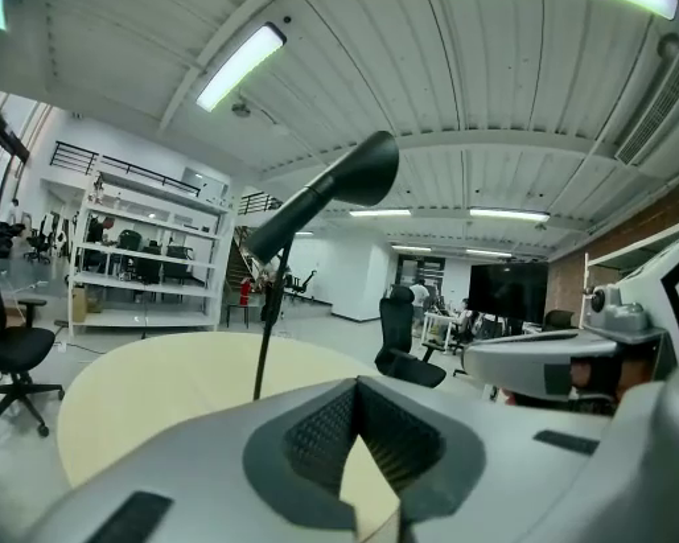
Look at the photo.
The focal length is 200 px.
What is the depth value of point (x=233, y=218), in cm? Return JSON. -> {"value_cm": 314.7}
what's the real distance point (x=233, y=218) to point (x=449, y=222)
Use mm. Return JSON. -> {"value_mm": 4675}
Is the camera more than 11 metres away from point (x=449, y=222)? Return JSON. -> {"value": false}
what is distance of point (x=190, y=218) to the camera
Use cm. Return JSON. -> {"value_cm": 668.8}
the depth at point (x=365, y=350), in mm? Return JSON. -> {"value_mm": 3563}
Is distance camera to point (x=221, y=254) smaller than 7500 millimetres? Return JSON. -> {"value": true}
